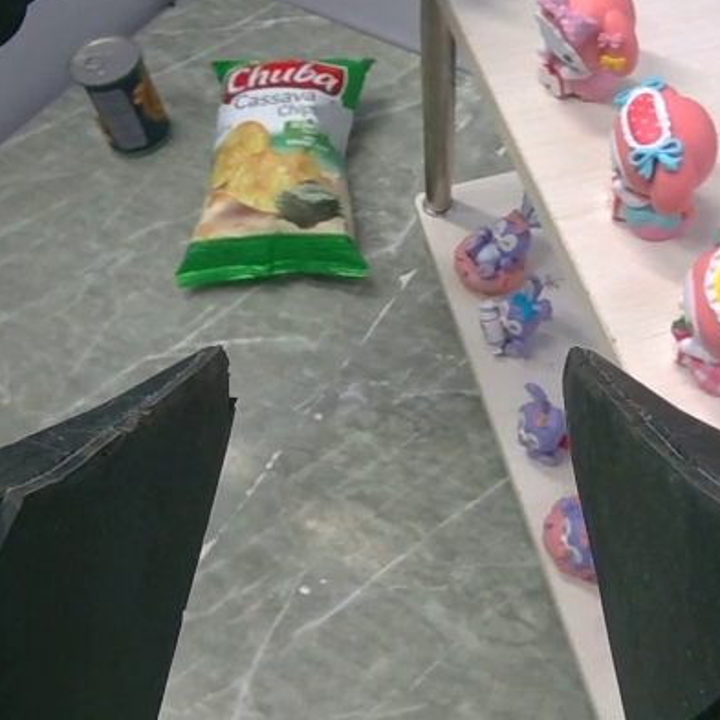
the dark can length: 12.4cm
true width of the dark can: 6.2cm
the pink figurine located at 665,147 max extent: 6.2cm
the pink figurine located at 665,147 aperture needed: 3.7cm
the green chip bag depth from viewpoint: 67.1cm
